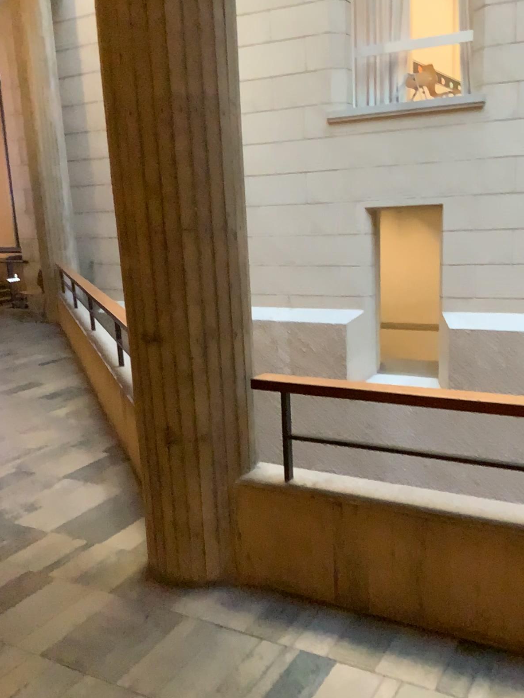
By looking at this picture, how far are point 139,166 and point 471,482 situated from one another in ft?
5.69

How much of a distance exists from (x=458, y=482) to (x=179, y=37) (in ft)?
6.39

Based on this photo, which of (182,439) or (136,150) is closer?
(136,150)

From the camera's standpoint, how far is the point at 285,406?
2983 mm

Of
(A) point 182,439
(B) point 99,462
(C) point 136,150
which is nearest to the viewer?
(C) point 136,150

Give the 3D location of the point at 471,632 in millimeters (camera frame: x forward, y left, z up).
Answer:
(2606, -787, -1061)

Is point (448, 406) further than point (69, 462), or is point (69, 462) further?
point (69, 462)

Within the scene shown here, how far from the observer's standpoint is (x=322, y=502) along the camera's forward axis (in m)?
2.85

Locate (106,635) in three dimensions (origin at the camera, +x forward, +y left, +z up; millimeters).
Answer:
(2741, 608, -1119)

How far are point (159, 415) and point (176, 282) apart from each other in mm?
576

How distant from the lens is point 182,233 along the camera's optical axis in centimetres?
276

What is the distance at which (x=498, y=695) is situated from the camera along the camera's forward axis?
7.54 ft

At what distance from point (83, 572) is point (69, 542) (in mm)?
332

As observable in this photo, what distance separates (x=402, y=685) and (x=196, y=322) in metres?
1.52

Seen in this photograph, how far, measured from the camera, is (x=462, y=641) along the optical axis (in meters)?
2.60

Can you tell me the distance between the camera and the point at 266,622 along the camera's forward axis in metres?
2.78

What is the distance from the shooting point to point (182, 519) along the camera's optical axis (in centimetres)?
302

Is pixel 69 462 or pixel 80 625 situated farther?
pixel 69 462

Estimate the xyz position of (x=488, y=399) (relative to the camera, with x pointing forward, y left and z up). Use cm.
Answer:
(248, -80, -18)

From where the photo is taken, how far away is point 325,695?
2.34 metres

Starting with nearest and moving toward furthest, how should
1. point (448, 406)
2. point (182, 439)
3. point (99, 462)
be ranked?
point (448, 406)
point (182, 439)
point (99, 462)

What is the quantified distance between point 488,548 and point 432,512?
0.23m

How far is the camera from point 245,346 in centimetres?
311
